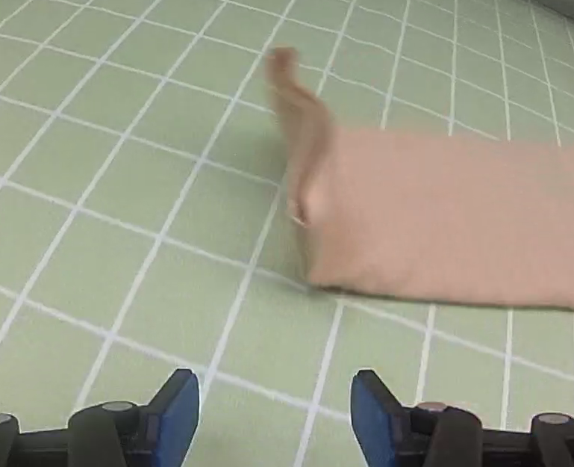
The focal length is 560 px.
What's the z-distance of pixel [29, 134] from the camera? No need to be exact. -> 0.24 metres
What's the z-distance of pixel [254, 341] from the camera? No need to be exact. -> 0.20 metres
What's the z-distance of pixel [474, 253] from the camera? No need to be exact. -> 0.25 metres
